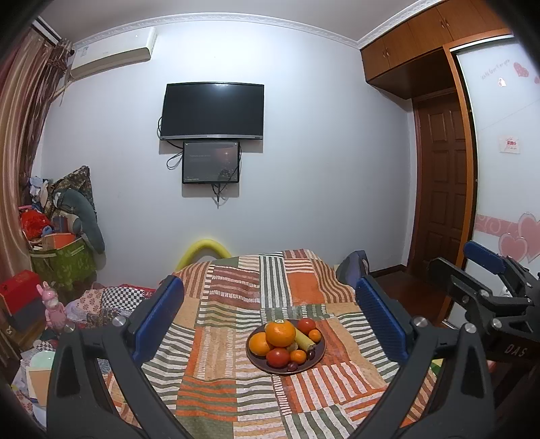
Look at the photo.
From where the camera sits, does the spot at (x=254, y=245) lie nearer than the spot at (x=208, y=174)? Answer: no
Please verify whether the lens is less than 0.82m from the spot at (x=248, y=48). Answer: no
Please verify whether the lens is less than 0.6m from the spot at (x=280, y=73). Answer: no
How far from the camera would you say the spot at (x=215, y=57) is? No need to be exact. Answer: 1.2m
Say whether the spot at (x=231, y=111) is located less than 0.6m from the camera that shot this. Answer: no
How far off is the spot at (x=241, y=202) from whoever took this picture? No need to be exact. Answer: 1.5m
